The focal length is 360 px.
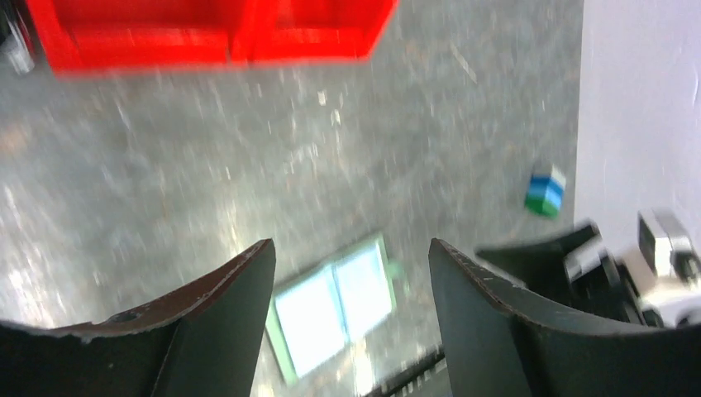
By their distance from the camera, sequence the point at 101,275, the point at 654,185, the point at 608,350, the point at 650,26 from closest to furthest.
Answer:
the point at 608,350, the point at 101,275, the point at 650,26, the point at 654,185

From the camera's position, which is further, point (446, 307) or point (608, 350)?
point (446, 307)

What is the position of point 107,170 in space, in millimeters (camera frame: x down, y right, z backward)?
(-21, -177, -252)

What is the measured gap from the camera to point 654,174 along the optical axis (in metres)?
0.66

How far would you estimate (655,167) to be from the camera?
2.157ft

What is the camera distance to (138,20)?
0.25 m

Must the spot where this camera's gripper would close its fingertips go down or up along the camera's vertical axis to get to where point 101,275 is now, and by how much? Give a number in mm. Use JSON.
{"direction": "down", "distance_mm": 36}

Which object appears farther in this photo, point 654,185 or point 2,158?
point 654,185

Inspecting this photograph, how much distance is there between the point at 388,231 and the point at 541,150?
38.0 cm

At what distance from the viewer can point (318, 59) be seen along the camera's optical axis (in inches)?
13.58

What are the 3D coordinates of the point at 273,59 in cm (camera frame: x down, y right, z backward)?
(-11.3, -6.7, -28.6)

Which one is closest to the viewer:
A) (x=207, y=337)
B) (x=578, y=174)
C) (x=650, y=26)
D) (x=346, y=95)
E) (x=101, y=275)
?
(x=207, y=337)

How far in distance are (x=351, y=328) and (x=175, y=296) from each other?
341mm

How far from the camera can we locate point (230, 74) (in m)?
0.30

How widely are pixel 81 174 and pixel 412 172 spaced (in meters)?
0.33

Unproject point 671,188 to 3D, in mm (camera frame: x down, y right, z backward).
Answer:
(-21, 574, -646)

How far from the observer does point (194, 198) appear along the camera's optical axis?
11.45 inches

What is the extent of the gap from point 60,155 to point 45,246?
62 millimetres

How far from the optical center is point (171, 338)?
6.2 cm

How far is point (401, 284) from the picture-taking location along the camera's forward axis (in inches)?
17.84

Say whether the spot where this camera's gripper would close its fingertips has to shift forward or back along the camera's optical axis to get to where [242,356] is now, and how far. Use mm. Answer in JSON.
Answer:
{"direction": "back", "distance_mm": 48}

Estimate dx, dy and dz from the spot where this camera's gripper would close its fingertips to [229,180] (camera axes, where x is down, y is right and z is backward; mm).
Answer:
(-35, -107, -157)

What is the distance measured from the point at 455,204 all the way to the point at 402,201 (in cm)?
10.5

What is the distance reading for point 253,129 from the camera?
31.3 cm

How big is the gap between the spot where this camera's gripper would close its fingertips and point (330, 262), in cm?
23.7

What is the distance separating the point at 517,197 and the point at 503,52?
0.23m

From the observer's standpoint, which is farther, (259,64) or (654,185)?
(654,185)
